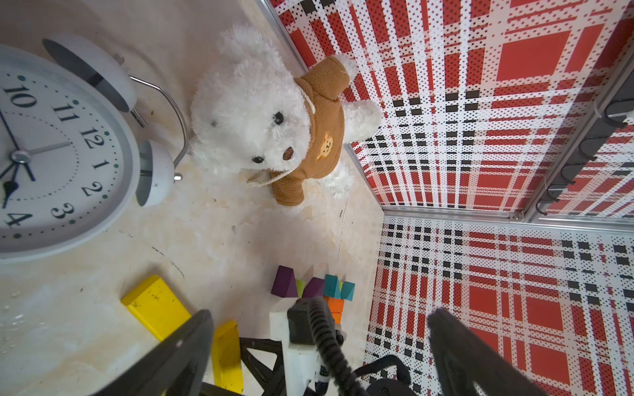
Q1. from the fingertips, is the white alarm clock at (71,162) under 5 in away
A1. No

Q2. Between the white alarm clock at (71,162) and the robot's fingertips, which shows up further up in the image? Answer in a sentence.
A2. The white alarm clock at (71,162) is further up in the image.

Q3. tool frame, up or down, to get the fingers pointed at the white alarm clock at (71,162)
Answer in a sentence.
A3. In the gripper frame, the vertical direction toward the white alarm clock at (71,162) is up.

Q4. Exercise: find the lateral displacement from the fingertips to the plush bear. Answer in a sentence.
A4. My estimate is 1.8 in to the left.

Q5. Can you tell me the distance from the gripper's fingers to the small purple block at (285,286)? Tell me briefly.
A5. 10.4 in in a straight line.

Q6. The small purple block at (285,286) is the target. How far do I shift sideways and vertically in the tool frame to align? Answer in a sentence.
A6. Move the gripper 2.1 in to the left and 7.2 in down.

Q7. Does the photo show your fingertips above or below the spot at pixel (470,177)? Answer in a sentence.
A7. In the photo, the fingertips are below the spot at pixel (470,177).

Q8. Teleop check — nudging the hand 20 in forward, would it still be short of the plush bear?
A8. No

